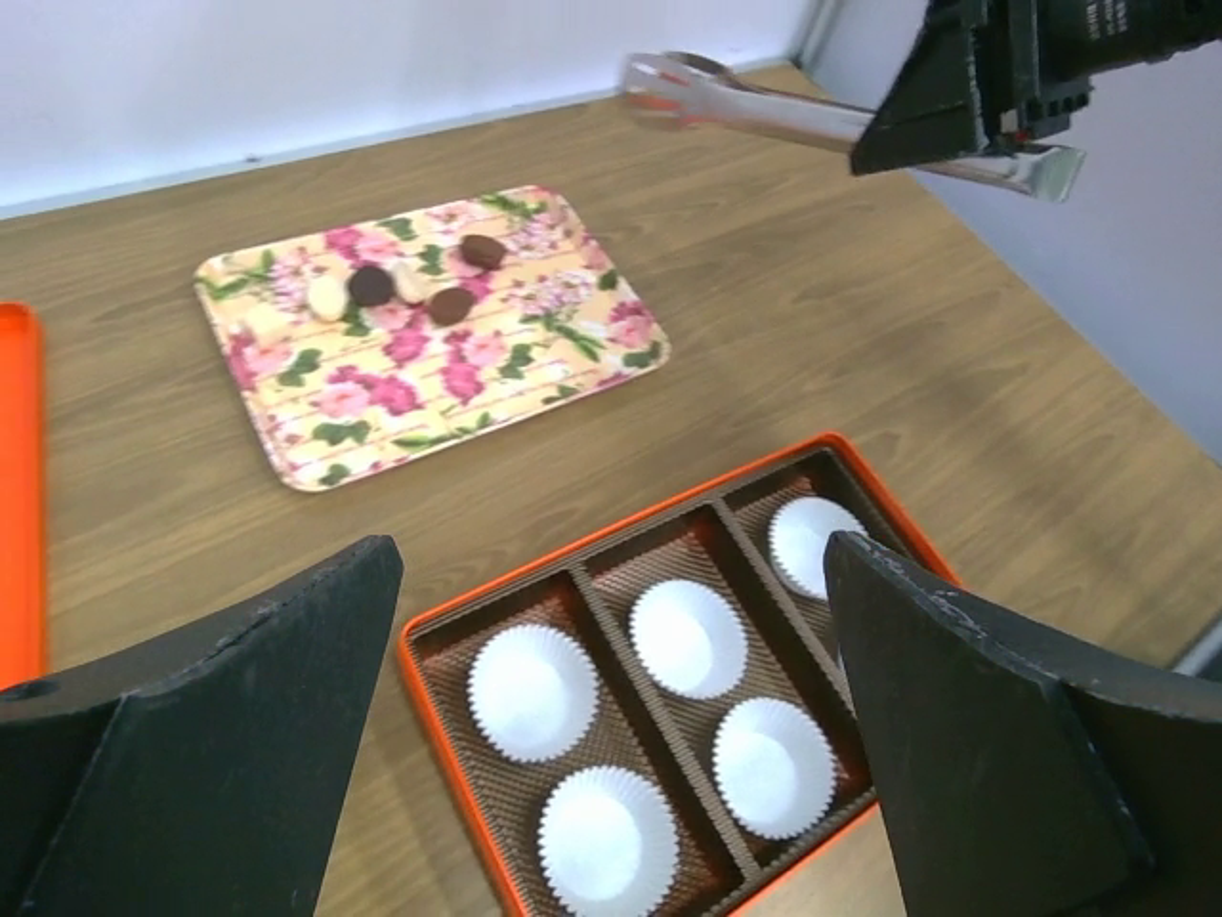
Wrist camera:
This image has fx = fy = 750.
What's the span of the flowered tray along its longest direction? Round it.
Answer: 30 centimetres
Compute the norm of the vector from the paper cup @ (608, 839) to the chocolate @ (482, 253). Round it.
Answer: 42 centimetres
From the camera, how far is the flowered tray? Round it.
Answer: 51 centimetres
